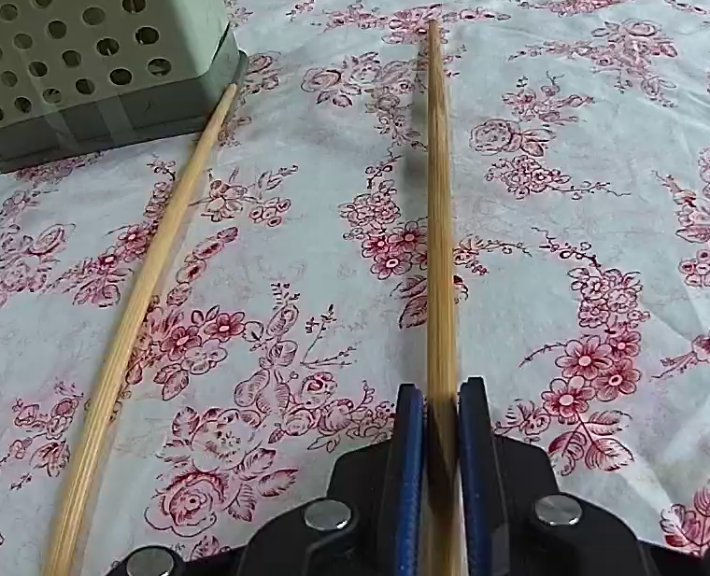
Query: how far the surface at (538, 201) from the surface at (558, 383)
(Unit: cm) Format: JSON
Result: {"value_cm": 6.1}
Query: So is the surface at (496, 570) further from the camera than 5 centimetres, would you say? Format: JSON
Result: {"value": true}
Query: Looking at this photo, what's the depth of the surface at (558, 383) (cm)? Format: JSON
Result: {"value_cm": 12.7}
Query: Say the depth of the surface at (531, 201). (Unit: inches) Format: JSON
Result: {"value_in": 6.5}
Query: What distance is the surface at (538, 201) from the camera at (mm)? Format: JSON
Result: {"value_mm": 164}
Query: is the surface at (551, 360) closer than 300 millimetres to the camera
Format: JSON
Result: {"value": true}
